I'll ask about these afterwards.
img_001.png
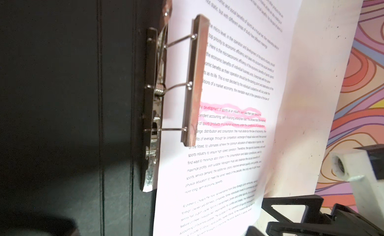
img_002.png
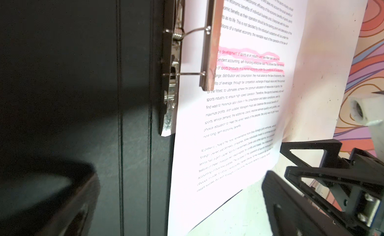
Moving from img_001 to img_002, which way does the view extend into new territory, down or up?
Down
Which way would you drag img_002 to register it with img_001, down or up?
Down
